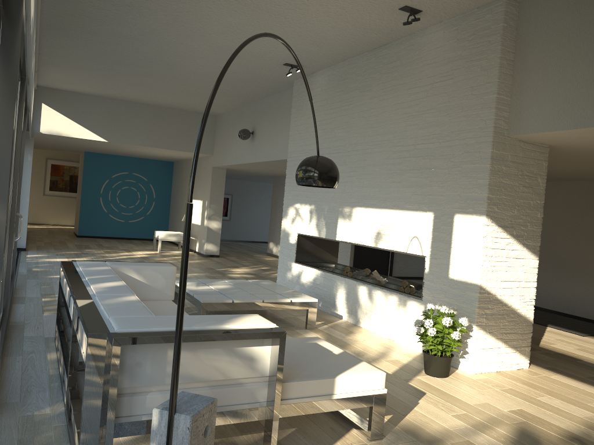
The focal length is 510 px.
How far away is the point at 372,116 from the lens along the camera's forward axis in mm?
5645

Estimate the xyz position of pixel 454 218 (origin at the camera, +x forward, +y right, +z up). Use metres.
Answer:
(4.43, 1.36, -0.02)

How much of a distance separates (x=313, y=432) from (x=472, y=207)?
235cm

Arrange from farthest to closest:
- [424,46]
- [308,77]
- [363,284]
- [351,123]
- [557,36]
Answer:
[308,77], [351,123], [363,284], [424,46], [557,36]

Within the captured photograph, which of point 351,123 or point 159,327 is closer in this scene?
point 159,327

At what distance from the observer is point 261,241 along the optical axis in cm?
1659

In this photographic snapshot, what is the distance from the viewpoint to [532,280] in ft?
14.6

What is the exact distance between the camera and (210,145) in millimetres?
11002

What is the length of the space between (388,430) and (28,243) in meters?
9.97

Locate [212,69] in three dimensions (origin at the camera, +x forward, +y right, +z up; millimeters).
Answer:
(7199, -1189, 2047)

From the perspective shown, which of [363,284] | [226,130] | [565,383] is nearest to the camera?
[565,383]

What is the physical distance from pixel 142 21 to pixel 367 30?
2357mm

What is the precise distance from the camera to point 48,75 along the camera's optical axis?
844 cm

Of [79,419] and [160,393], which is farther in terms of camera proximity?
[79,419]

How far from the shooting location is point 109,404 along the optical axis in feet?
6.74

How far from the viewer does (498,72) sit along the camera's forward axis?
4.12m

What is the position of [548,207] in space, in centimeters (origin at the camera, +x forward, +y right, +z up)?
(771, 377, 13)

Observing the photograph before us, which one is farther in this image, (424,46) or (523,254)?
(424,46)

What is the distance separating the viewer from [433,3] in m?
4.35

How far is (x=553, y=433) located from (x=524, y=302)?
1483mm

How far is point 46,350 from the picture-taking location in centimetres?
385

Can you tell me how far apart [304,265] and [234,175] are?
7345mm

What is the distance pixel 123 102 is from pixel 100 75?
2.02 meters
